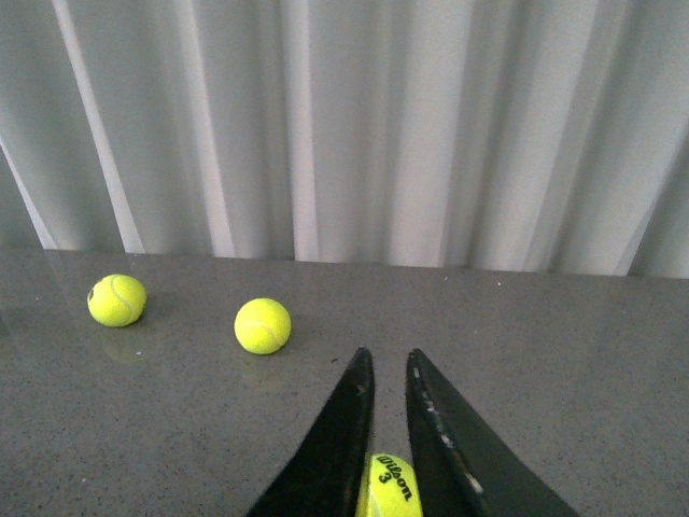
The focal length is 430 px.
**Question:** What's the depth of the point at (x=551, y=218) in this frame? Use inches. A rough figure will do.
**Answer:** 27

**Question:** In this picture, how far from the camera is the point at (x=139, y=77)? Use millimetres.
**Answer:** 607

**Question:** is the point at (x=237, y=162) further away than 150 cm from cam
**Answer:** no

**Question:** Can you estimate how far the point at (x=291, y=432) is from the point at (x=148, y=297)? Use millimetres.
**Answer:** 328

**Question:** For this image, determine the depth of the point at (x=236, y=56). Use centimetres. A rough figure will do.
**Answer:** 57

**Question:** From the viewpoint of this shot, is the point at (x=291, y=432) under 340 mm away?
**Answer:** no

